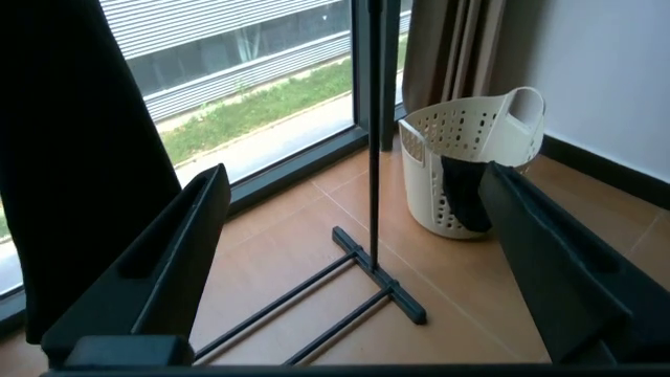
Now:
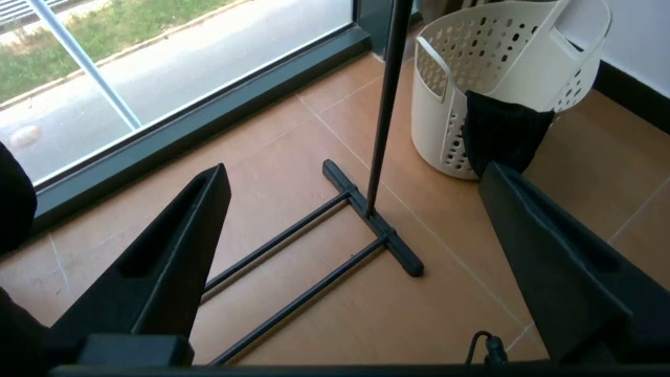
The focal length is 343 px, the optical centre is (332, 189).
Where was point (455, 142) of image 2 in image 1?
[441, 201]
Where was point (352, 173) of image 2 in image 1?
[357, 236]
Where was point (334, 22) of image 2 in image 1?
[339, 125]
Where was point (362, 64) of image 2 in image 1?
[364, 154]
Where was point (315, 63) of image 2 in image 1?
[324, 154]
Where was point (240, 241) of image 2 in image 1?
[258, 298]
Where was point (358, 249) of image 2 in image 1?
[365, 299]
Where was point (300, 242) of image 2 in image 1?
[313, 297]
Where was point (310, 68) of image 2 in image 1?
[320, 159]
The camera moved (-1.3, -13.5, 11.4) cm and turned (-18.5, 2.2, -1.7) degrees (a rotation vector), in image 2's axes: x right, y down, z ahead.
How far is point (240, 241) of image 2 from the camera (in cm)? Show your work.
In image 1: (258, 298)
Lens distortion: small
Without the rotation = (258, 298) rotated by (18.5, -2.2, 1.7) degrees = (246, 182)
Parallax in y = 182 - 241 = -59 px
Pixels from centre = 182 - 189 = -7 px
Depth = (focal length * move down - pixels from centre * move ahead) / parallax = (343 * (-13.5) - (-7) * 11.4) / (-59) = (-4630.5 - (-79.8)) / (-59) = -4550.7 / (-59) = 77.1 cm
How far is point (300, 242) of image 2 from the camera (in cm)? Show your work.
In image 1: (313, 297)
Lens distortion: small
Without the rotation = (313, 297) rotated by (18.5, -2.2, 1.7) degrees = (299, 182)
Parallax in y = 182 - 242 = -60 px
Pixels from centre = 182 - 189 = -7 px
Depth = (focal length * move down - pixels from centre * move ahead) / parallax = (343 * (-13.5) - (-7) * 11.4) / (-60) = (-4630.5 - (-79.8)) / (-60) = -4550.7 / (-60) = 75.8 cm
